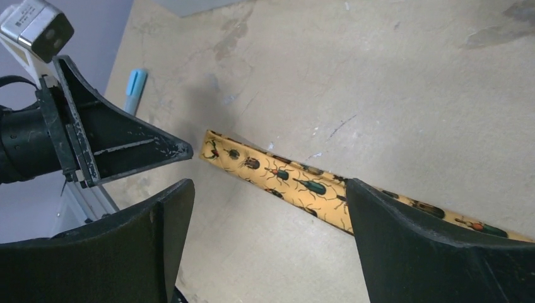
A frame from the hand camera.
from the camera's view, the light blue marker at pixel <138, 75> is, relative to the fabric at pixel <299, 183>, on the left.
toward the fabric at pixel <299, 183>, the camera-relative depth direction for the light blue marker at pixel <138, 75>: closer
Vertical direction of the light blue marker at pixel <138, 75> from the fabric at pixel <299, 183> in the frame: up
